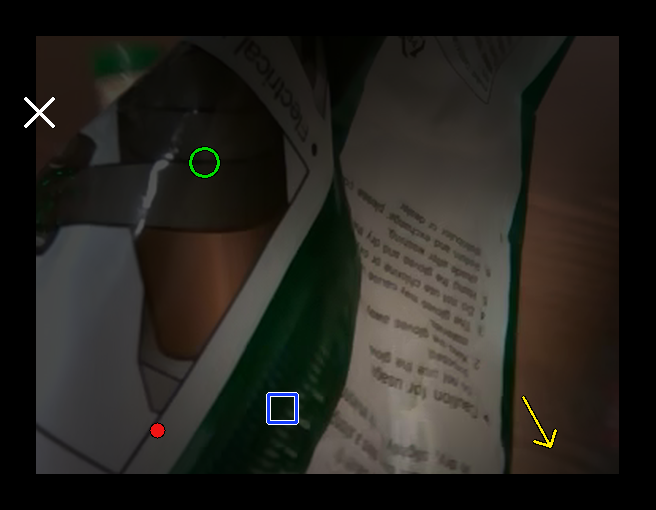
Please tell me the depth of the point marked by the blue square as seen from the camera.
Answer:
It's about 8.0 centimetres away.
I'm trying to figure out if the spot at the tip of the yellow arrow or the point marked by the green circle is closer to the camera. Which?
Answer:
Going with the point marked by the green circle.
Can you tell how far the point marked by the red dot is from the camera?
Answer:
It's 6.7 centimetres away.
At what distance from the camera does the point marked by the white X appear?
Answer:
About 51.7 centimetres.
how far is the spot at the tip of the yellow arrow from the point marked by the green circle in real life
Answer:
About 47.8 centimetres apart.
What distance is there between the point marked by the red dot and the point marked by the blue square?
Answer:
Close to 2.0 centimetres.
